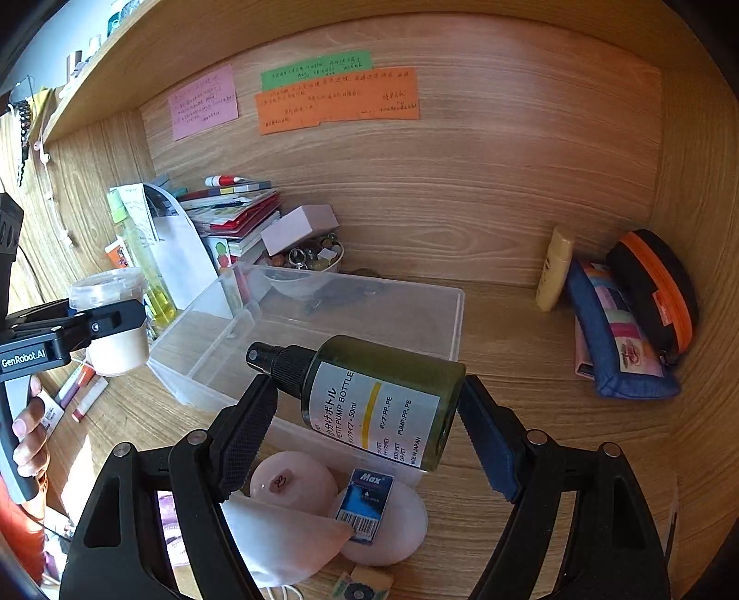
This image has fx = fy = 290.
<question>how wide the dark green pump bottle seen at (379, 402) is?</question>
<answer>0.037 metres</answer>
